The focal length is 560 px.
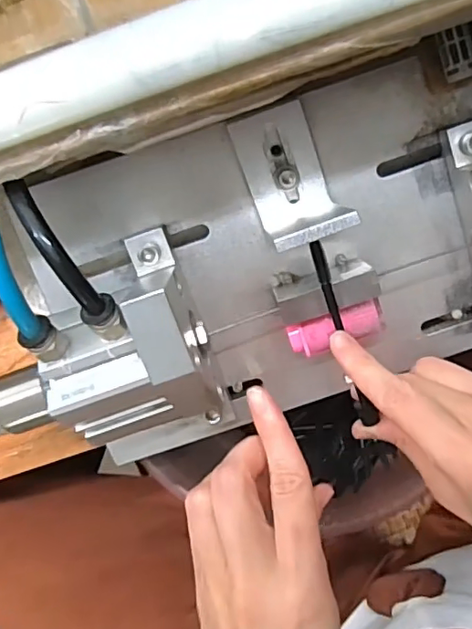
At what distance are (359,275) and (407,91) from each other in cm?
9.7

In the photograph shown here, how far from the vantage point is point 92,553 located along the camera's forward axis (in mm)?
435

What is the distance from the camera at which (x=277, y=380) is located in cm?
30.9

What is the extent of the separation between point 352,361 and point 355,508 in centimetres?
29.7

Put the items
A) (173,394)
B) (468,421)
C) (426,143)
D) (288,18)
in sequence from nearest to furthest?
(288,18)
(468,421)
(173,394)
(426,143)

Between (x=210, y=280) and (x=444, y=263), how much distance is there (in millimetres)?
125

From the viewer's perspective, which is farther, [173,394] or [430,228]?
[430,228]

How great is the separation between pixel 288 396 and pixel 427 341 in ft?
0.269

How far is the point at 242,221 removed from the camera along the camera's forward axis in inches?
11.24

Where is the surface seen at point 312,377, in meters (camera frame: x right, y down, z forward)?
(0.043, 0.034, 0.312)

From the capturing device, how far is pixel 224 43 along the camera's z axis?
0.181 m

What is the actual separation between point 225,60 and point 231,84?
0.42 inches

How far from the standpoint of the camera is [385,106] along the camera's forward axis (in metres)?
0.271

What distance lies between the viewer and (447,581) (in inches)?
15.64

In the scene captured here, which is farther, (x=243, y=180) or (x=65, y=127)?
(x=243, y=180)

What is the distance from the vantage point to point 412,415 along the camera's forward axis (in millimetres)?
234

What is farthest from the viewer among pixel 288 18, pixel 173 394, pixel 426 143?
pixel 426 143

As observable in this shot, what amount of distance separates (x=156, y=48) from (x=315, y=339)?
0.155 m

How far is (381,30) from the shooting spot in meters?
0.187

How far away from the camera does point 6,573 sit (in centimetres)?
41.7

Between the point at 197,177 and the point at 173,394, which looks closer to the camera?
the point at 173,394

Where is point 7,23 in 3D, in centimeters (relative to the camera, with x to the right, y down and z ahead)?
(-8.5, -11.0, 20.5)

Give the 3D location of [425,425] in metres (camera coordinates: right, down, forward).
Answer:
(0.079, 0.045, 0.230)
